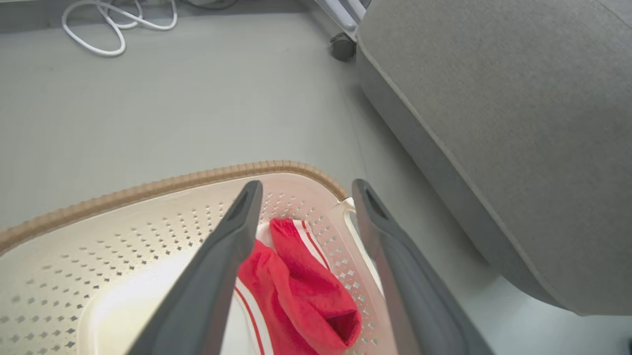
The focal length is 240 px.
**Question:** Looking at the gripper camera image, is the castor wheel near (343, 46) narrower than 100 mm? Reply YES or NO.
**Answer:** YES

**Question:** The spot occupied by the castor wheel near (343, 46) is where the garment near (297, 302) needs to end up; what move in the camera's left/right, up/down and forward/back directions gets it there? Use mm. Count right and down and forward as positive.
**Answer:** 81, -406, 379

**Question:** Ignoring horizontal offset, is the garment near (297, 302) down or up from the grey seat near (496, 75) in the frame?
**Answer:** down

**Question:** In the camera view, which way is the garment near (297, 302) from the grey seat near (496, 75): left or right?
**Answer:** left

